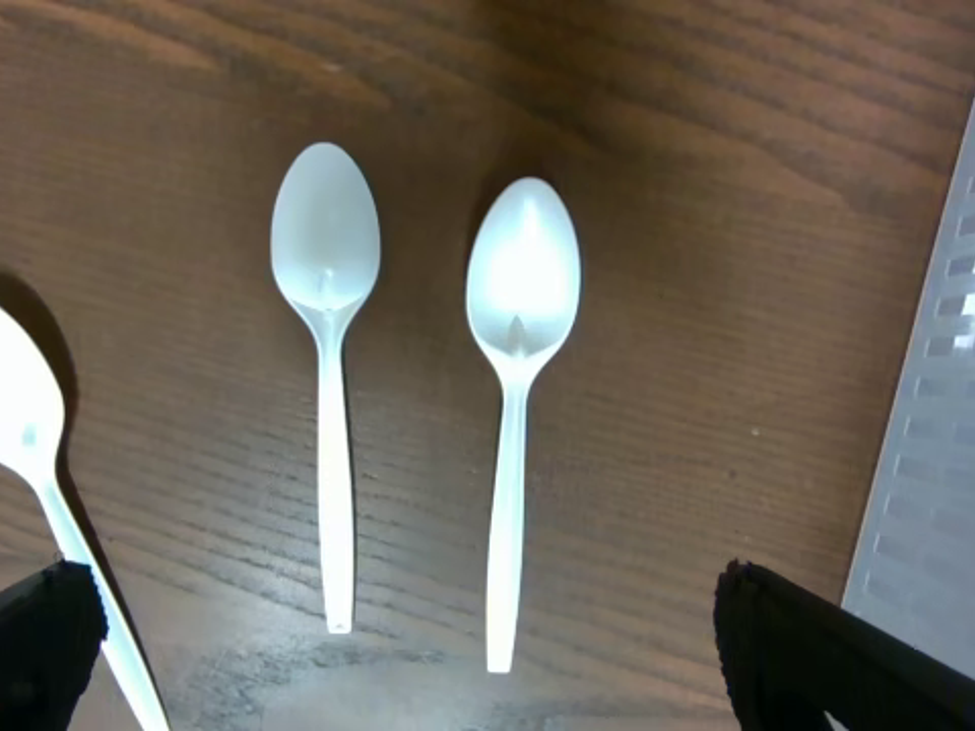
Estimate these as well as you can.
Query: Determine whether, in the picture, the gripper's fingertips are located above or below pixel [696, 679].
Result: above
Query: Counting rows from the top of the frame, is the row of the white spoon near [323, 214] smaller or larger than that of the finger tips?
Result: smaller
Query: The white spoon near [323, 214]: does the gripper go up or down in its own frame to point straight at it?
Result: up
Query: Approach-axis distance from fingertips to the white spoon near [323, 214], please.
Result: roughly 152 mm
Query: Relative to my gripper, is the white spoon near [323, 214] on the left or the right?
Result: left
